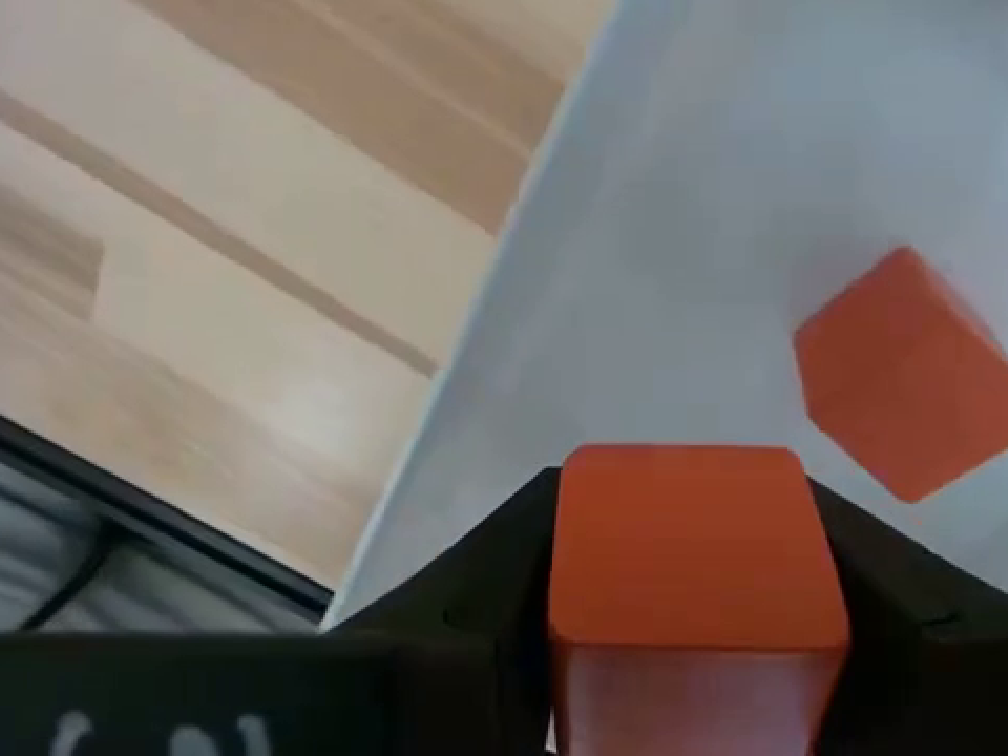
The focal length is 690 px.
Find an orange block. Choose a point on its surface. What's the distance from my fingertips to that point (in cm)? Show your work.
Where the fingertips would meet: pixel (662, 498), depth ≈ 10.9 cm
Orange block: pixel (925, 402), depth ≈ 11.6 cm
Ahead = object depth − fingertip depth = 11.6 − 10.9 = 0.7 cm
Right of the fingertips ≈ 4.5 cm
Down from the fingertips ≈ -1.5 cm
Distance = √(ahead² + right² + down²) = √(0.7² + 4.5² + (-1.5)²) = 4.8 cm
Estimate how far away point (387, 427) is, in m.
0.18
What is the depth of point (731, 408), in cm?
16.2
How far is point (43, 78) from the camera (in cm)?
14.4
